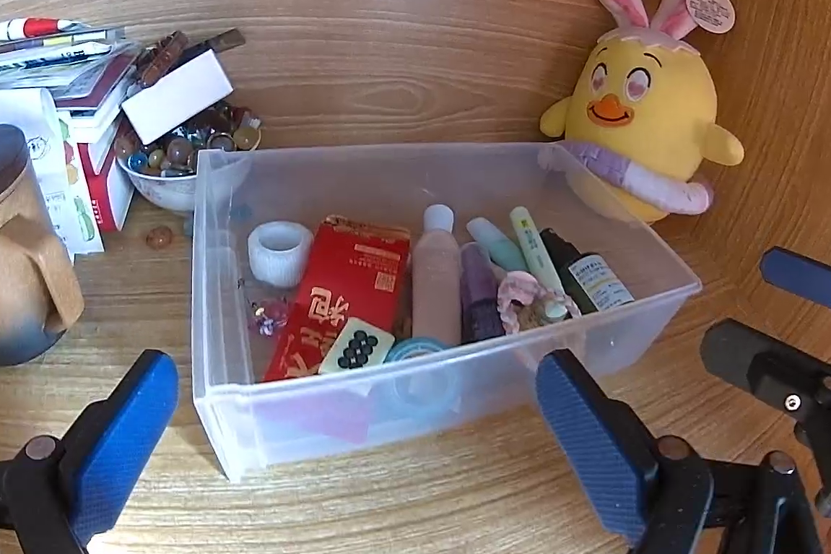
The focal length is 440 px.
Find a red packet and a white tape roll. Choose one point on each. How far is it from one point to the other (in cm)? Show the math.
Red packet: pixel (341, 294), depth ≈ 23.7 cm
White tape roll: pixel (276, 254), depth ≈ 25.2 cm
Gap in the image plane ≈ 4.3 cm
Depth gap = 25.2 − 23.7 = 1.5 cm
Straight-line distance = √(gap in the image plane² + depth gap²) = √(4.3² + 1.5²) = 4.6 cm
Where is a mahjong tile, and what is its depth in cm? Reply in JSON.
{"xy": [359, 346], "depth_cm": 20.2}
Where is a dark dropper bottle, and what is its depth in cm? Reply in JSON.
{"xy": [586, 272], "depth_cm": 24.6}
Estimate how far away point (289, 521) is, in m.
0.159
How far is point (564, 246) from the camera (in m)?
0.278
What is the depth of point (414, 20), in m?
0.344
